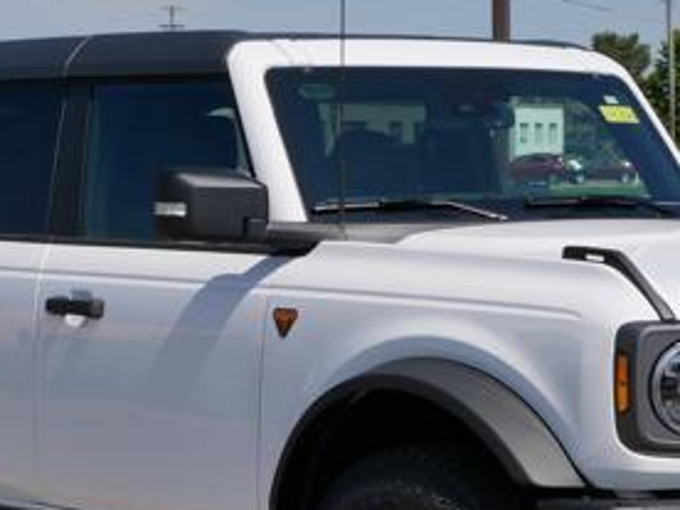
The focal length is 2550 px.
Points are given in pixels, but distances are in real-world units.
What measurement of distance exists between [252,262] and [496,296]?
0.94 meters

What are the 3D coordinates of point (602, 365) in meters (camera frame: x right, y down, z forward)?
(0.59, 0.25, 5.69)

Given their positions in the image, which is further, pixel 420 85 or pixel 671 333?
pixel 420 85

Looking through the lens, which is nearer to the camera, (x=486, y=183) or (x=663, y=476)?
(x=663, y=476)

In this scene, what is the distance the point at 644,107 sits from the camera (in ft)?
25.7

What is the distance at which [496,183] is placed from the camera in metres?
7.09

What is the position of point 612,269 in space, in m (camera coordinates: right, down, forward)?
(0.62, 0.03, 5.83)

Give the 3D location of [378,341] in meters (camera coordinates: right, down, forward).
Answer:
(0.09, 0.21, 6.25)

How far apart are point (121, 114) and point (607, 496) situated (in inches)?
89.2

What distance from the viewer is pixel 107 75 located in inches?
294

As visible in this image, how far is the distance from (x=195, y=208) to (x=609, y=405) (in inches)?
52.5

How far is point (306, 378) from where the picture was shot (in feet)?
21.2

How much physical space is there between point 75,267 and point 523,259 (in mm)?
1755

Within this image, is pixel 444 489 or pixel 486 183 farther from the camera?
pixel 486 183

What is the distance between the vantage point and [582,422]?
572cm

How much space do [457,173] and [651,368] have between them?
153 centimetres

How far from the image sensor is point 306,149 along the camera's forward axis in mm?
6905

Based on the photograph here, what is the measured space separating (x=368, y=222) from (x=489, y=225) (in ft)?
1.08

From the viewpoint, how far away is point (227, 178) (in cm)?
656

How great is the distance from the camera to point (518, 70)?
754cm

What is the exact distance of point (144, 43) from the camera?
7410 mm
